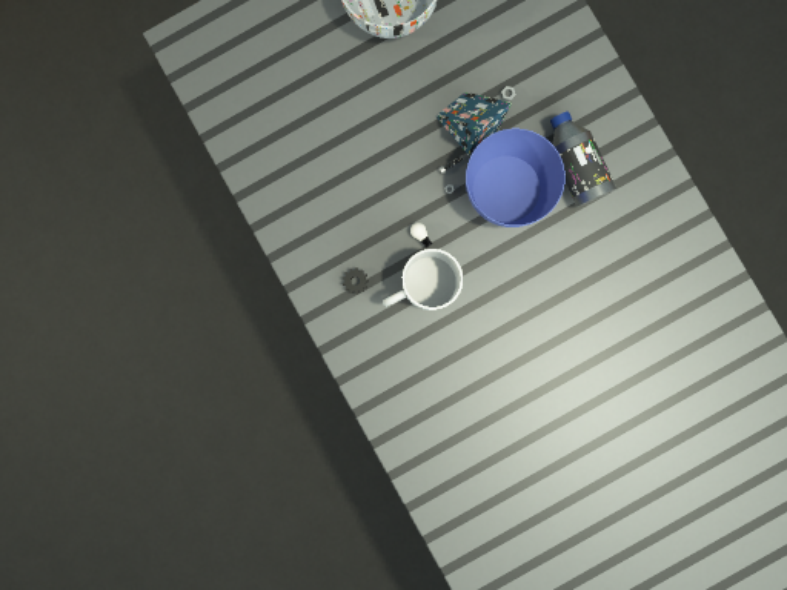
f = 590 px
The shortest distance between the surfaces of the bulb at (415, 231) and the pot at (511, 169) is 3 inches.
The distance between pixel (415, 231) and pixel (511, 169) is 7 inches.
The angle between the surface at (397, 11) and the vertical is 90 deg.
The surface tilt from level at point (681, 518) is 0 deg.
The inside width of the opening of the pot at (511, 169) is 5 inches.
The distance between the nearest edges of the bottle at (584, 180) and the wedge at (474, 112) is 3 inches.
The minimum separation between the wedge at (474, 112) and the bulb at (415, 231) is 5 inches.
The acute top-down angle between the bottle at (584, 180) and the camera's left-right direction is 66 deg.
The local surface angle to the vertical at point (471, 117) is 34 deg.
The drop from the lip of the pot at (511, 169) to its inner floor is 3 inches.
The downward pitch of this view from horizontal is 87 deg.
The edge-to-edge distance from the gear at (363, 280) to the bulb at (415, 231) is 4 inches.
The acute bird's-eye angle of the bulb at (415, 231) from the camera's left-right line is 53 deg.
